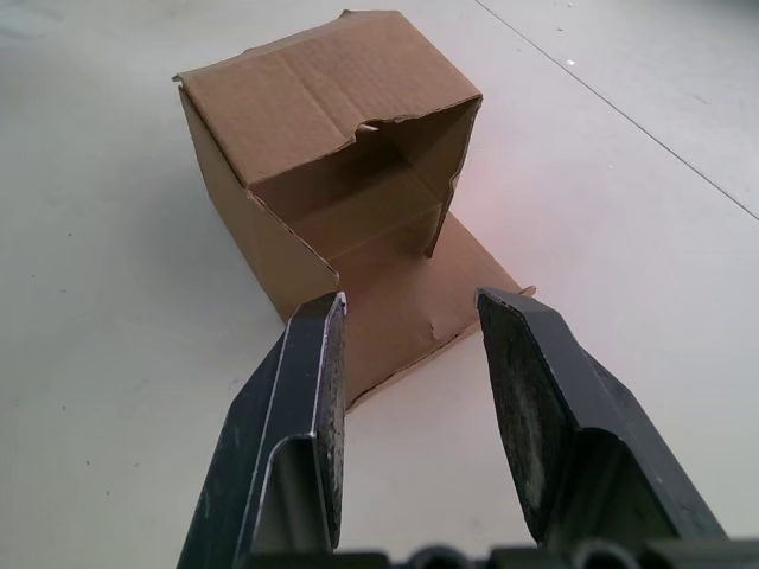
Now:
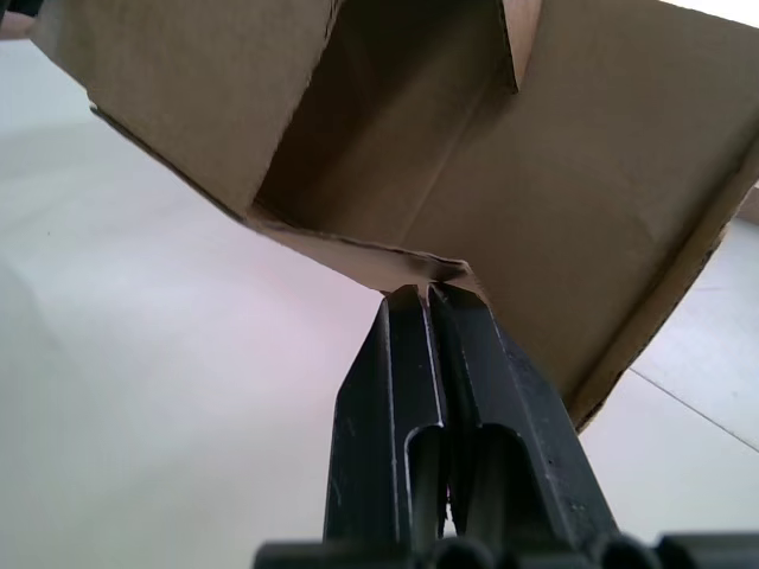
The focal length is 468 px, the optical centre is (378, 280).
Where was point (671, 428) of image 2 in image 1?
[745, 226]
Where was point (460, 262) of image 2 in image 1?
moved
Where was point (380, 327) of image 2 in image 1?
on the gripper
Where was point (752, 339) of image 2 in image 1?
out of view
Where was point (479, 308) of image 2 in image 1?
on the gripper
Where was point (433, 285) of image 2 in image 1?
on the gripper
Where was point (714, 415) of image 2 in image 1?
out of view
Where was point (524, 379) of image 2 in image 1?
on the gripper
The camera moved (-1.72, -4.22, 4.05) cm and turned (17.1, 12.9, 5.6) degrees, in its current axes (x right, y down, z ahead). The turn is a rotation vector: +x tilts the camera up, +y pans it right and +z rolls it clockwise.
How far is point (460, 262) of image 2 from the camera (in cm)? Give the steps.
Match in image 1: it moved, so can't triangulate
Depth: about 8.6 cm
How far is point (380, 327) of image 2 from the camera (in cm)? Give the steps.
Match in image 1: it moves with the camera, so can't triangulate
Depth: about 7.8 cm
